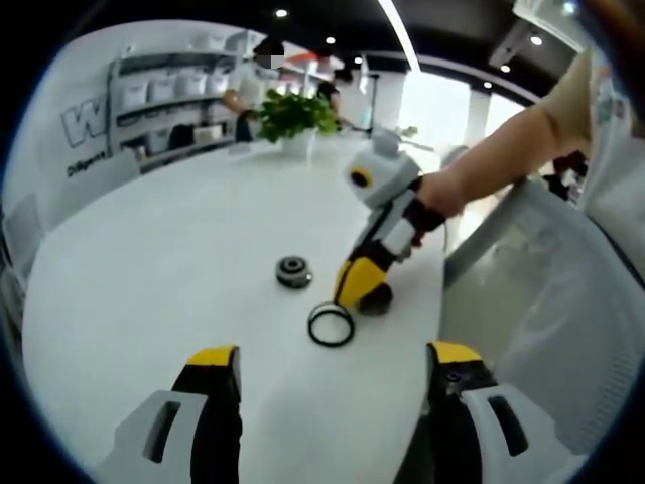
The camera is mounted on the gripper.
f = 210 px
* **pixel (185, 175) z-depth:** 24.2 in.
* **depth reading for pixel (309, 74):** 104.7 in.
* **pixel (309, 360) camera distance:** 6.8 in.
* **pixel (331, 312) depth value:** 8.6 in.
* **d_depth(pixel (388, 102), pixel (287, 321)):** 155.1 in.
* **pixel (208, 303) camera depth:** 8.3 in.
* **3D distance between pixel (185, 175) and pixel (287, 321):** 27.8 in.
* **dist pixel (309, 74) to pixel (208, 303):** 149.8 in.
